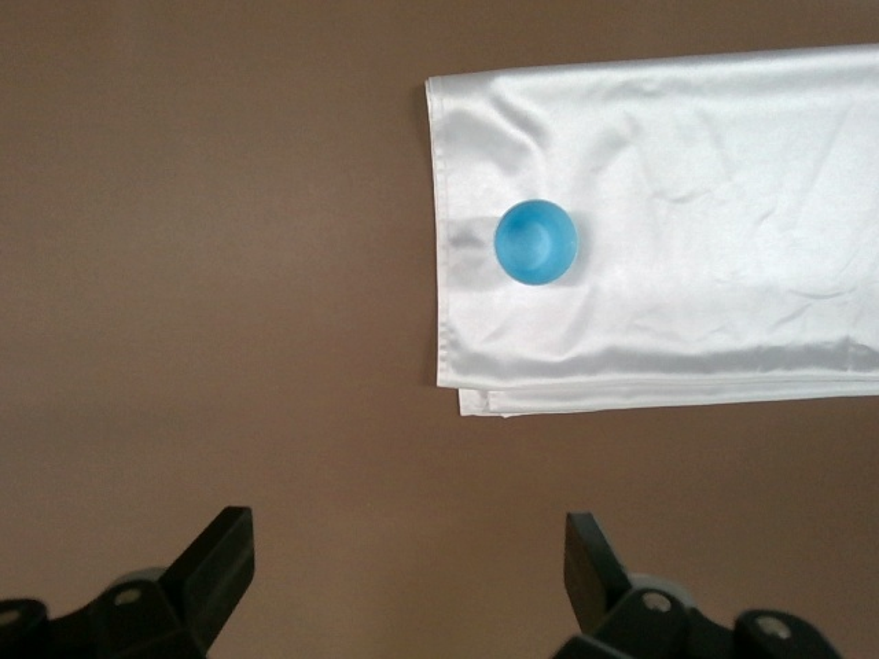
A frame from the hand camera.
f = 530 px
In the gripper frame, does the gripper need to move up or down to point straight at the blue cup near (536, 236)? up
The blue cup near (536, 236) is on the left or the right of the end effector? right
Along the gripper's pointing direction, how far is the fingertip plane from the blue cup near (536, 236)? 31.1 cm
